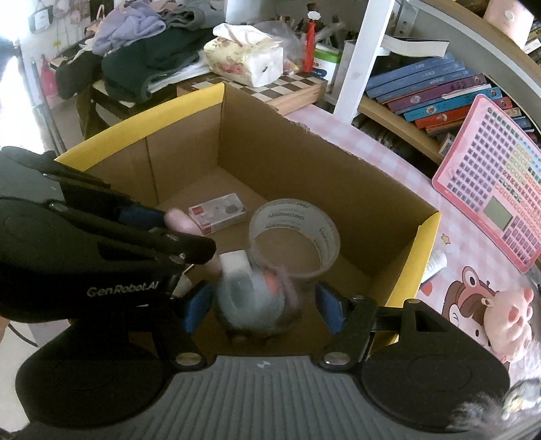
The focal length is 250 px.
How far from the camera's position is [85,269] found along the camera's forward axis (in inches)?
2.41

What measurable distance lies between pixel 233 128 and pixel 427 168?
1.310ft

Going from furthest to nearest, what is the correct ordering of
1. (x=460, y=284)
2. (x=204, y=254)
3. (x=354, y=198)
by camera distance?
(x=460, y=284)
(x=354, y=198)
(x=204, y=254)

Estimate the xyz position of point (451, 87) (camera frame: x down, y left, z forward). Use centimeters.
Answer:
(-27.1, -37.4, 33.6)

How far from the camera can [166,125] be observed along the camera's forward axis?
0.684 ft

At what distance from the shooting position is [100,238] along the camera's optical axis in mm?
79

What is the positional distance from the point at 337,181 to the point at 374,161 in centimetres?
23.5

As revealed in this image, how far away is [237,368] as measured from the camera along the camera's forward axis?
5.4cm

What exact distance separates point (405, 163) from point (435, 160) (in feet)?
0.231

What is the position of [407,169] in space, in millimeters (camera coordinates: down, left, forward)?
(-104, -270, 403)

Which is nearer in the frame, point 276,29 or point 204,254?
point 204,254

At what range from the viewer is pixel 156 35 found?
397mm

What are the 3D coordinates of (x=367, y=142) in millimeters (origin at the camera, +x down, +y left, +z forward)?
(-156, -199, 427)

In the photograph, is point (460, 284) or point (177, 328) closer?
point (177, 328)

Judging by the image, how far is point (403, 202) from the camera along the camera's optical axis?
0.178 m

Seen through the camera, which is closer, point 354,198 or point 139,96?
point 354,198

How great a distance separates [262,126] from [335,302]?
18.5 centimetres

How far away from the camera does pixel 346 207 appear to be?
0.723 feet

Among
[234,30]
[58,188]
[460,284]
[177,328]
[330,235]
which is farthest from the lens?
[234,30]

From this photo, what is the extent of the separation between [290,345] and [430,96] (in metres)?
0.513

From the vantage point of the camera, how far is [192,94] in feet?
0.689

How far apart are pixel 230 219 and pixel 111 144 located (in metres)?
0.139

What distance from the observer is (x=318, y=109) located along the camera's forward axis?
47.1 centimetres
